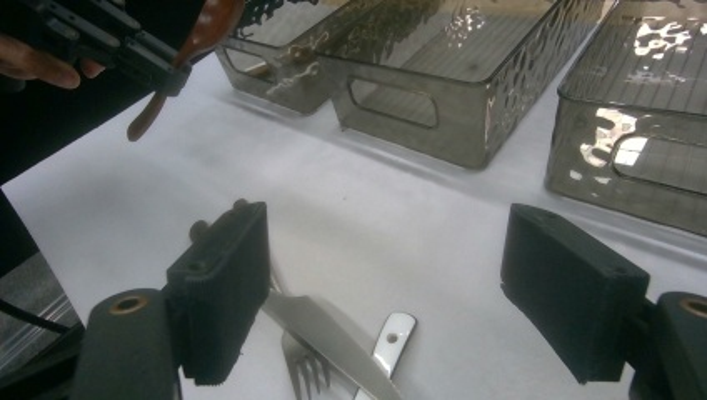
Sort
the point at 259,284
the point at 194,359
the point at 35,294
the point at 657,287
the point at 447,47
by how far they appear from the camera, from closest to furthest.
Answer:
1. the point at 194,359
2. the point at 259,284
3. the point at 657,287
4. the point at 447,47
5. the point at 35,294

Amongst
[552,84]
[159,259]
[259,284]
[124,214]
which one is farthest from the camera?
[124,214]

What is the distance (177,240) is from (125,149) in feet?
0.648

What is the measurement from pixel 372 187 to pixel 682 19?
33.3cm

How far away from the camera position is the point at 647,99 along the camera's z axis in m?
0.282

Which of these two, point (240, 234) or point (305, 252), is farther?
point (305, 252)

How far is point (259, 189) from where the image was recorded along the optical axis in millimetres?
322

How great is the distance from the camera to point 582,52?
211mm

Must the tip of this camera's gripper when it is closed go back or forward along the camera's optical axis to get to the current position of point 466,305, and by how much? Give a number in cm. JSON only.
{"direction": "forward", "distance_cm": 9.8}

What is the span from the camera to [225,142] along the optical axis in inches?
15.15

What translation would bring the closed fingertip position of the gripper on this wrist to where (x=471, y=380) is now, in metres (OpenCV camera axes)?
(0.051, 0.086, 0.072)

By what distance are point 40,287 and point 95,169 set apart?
98.6cm

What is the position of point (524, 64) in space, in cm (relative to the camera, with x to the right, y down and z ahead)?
(12.0, -9.5, 25.2)

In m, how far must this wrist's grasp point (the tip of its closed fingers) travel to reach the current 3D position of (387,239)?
0.144

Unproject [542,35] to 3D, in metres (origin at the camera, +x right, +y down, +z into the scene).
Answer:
(0.137, -0.118, 0.259)

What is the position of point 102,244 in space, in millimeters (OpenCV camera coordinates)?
(-225, 40, 324)

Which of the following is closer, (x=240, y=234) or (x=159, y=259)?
(x=240, y=234)

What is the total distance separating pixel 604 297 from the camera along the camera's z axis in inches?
2.65

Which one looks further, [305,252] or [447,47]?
[447,47]

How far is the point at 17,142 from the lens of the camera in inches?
28.22

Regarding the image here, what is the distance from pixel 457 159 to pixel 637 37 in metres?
0.228

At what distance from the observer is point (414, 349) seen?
20.2cm

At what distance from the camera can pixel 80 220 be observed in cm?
35.5

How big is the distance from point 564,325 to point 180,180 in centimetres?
35.8

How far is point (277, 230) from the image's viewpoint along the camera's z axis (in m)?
0.285

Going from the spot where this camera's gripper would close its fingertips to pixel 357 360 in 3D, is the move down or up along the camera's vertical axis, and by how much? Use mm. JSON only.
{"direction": "down", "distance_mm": 78}

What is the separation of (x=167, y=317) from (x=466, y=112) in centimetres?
22.0
